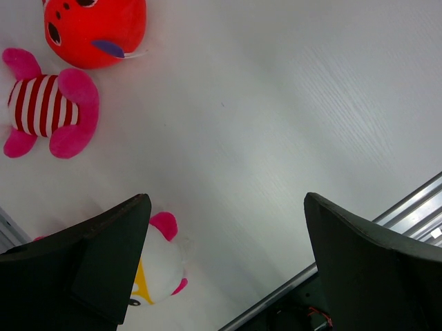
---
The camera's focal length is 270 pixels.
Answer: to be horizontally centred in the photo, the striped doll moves right.
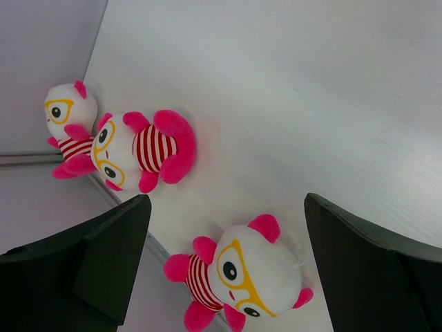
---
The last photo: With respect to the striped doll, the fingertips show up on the right side of the frame.
